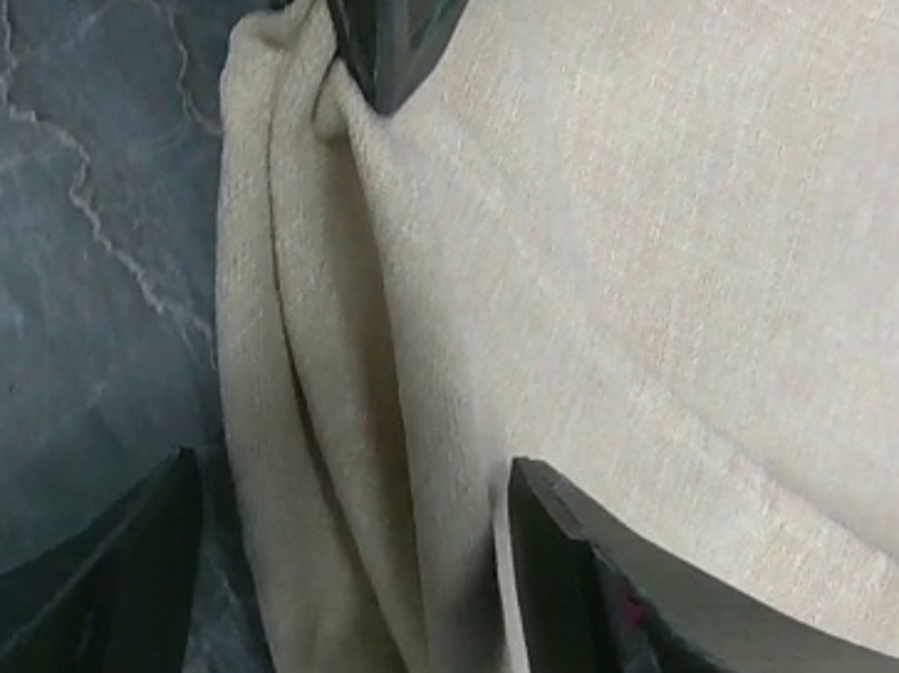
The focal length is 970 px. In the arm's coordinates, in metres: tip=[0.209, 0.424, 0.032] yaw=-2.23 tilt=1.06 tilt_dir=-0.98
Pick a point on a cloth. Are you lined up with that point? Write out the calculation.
Cloth: pixel (751, 223)
Spot straight below the gripper: (352, 486)
Offset right in the picture ≈ 0.114 m
Offset up in the picture ≈ 0.058 m
Picture right, in the arm's axes = (cos(yaw), sin(yaw)) = (cos(-2.23), sin(-2.23)) = (-0.612, -0.790)
Picture up, in the arm's axes = (-sin(yaw), cos(yaw)) = (0.790, -0.612)
Move = offset right × picture right + offset up × picture up = 0.114 × (-0.612, -0.790) + 0.058 × (0.790, -0.612) = (-0.024, -0.126) m
Target = tip + move = (0.209, 0.424) + (-0.024, -0.126) = (0.185, 0.298) m
Length of the move = √((-0.024)² + (-0.126)²) = 0.128 m
Lined up (within 0.02 m)? 0.128 ≥ 0.02, so no
